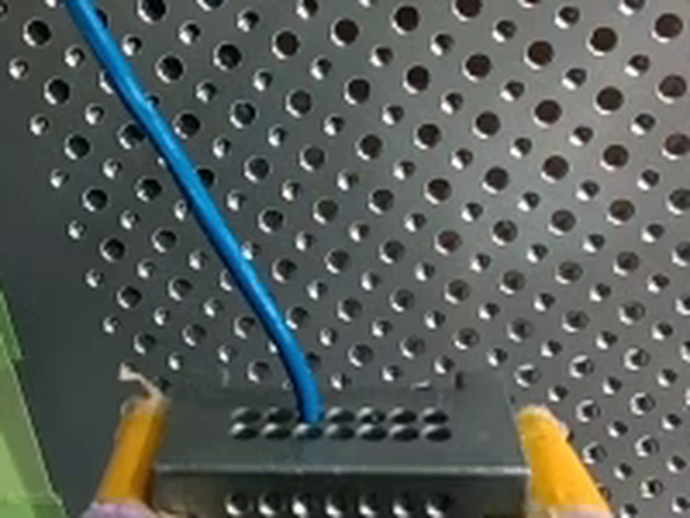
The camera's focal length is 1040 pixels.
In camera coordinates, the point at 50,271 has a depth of 38.2 cm.
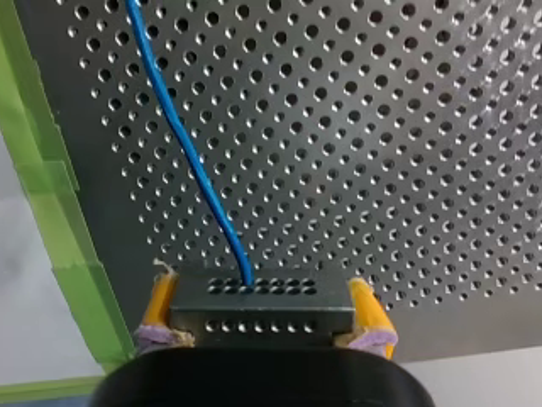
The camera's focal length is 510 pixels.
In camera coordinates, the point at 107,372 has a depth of 47.5 cm.
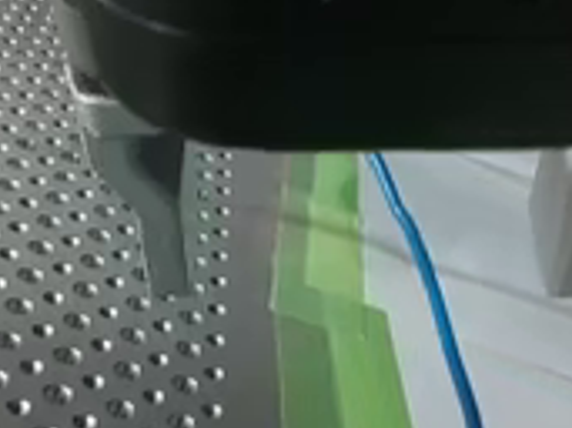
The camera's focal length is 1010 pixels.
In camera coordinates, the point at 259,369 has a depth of 36.3 cm.
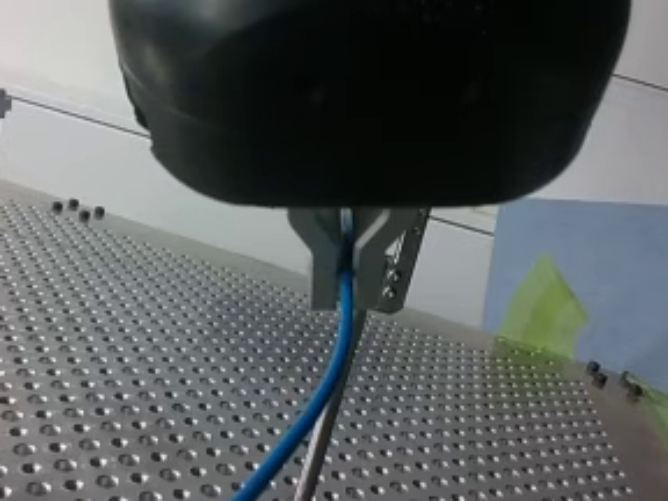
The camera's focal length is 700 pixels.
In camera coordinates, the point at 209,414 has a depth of 37.3 cm.
